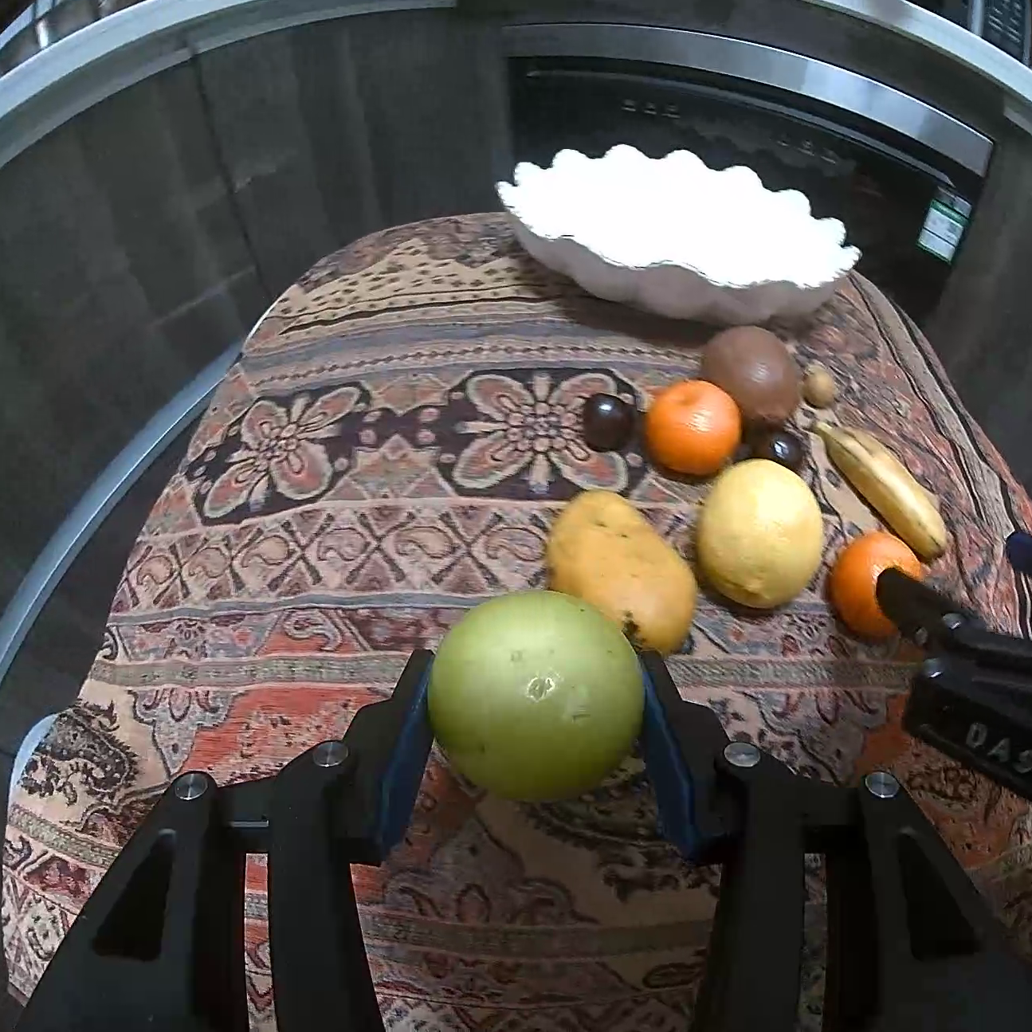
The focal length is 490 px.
Can you estimate how wide the green round fruit actually is? 4.4 centimetres
In this image, which is closer: the banana seen at (857,454) or the white scalloped bowl? the banana
Quick one: the large yellow citrus or the green round fruit, which is farther out from the camera? the large yellow citrus
Report the point-to-point distance between the banana seen at (857,454) and the white scalloped bowl seen at (670,235). 27.0 centimetres
